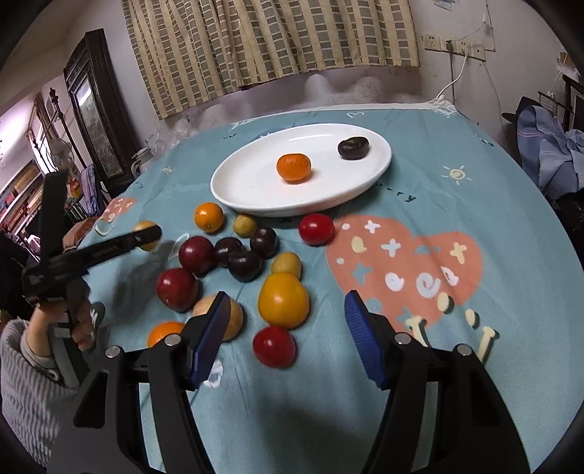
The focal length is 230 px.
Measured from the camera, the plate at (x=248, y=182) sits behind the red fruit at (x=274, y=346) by twenty centimetres.
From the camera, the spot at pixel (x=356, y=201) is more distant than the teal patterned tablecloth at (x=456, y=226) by seven centimetres.
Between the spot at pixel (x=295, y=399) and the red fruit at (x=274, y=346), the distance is four centimetres.
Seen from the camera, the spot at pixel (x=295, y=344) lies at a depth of fifteen centimetres.
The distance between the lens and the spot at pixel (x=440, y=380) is six centimetres.
